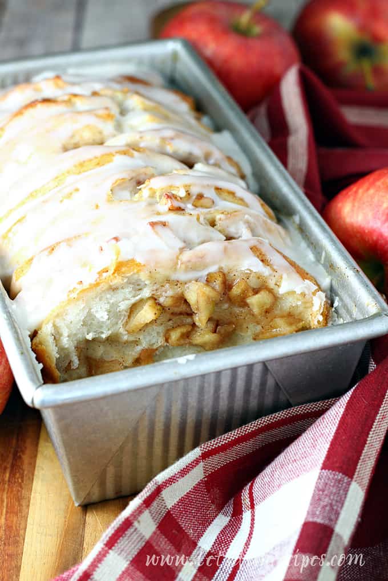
- what depth is the diced apple piece located at [142, 314] at
Report lengths in m. No need to be exact. Format: JSON
- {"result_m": 0.40}
- what depth is the spot at [128, 417] at
Report lengths in m. No need to be exact. Format: JSON
- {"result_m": 0.38}
- what depth is the spot at [237, 331] at
Report lengths in m. No need to be exact. Format: JSON
- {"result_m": 0.42}
- what depth is the spot at [60, 305] at
Report lengths in m. No need to be exact. Format: JSON
- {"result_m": 0.39}
- what depth is the spot at [4, 243] at
Report lengths in m. No need to be exact. Format: JSON
- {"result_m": 0.43}
- I'm wondering how far the diced apple piece located at [142, 314] is from the spot at [4, 243]. Report lengths in m. No need to be exact. Format: JSON
- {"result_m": 0.07}
- If you stretched a string from the spot at [60, 305] straight to the spot at [128, 417], how long would it be, in m? No need to be exact. Format: JSON
- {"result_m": 0.05}
